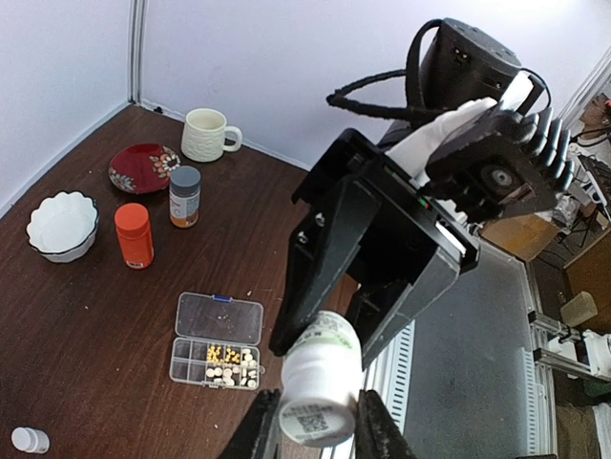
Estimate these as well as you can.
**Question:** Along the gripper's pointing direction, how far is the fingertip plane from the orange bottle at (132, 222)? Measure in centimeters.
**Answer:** 31.5 cm

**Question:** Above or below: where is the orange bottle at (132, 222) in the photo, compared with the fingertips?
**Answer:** above

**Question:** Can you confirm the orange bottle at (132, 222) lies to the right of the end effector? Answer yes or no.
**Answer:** no

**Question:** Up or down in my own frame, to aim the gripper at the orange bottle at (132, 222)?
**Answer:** down

